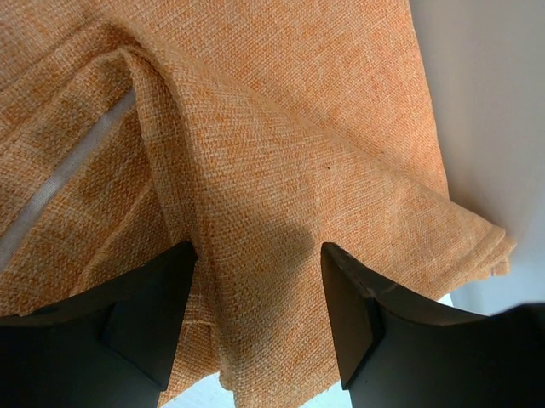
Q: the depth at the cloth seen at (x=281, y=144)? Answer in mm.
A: roughly 128 mm
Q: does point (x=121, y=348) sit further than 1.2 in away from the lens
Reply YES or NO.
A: YES
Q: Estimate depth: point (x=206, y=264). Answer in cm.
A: roughly 10.9 cm
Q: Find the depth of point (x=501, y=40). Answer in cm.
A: roughly 20.2 cm
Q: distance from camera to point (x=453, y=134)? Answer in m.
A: roughly 0.274 m
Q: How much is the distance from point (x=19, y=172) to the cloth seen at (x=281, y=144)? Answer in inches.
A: roughly 3.5 in
